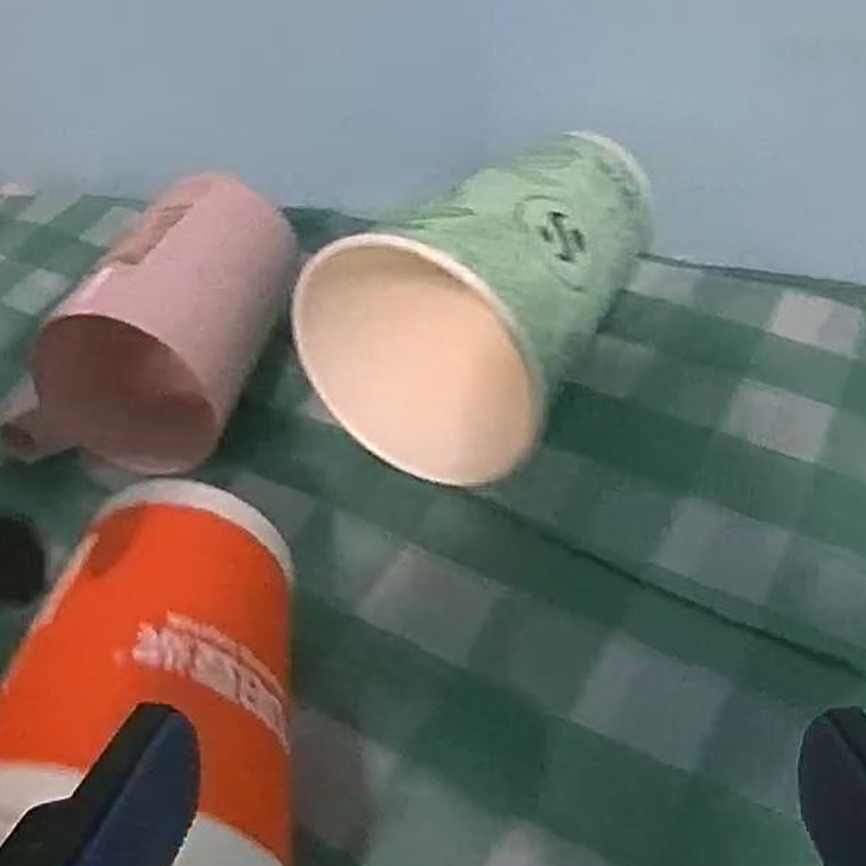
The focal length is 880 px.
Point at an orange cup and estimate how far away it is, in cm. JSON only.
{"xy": [166, 603], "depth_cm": 18.7}
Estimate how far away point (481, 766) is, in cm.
22.3
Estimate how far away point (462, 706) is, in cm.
23.5
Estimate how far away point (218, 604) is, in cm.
19.6
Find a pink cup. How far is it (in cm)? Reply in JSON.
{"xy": [143, 393], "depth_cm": 30.7}
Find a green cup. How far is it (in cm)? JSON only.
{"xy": [442, 328], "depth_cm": 30.8}
